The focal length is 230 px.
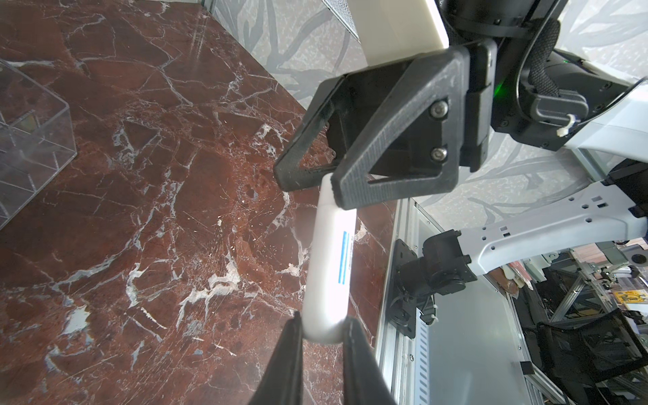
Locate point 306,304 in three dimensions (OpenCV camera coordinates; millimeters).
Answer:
(-6, 38, 89)

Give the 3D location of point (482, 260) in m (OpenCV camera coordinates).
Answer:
(0.260, 0.090, 0.368)

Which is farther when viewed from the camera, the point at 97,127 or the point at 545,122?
the point at 97,127

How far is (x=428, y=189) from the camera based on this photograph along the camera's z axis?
121mm

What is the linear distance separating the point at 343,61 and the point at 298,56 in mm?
128

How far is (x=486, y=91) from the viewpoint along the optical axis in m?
0.117

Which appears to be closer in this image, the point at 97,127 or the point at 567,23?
the point at 97,127

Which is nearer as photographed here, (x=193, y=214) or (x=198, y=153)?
(x=193, y=214)

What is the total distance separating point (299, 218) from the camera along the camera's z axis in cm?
41.4

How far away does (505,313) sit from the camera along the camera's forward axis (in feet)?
2.418

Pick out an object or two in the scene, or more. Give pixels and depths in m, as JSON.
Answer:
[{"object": "lipstick tube", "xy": [329, 273], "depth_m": 0.090}]

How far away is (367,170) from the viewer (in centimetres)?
9.7

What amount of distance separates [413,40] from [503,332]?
85.1cm

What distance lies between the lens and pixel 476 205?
0.710 meters

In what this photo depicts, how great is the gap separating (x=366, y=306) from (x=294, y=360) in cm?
36.9

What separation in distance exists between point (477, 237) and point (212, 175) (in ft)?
1.446

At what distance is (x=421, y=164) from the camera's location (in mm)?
127

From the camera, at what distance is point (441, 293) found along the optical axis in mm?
419
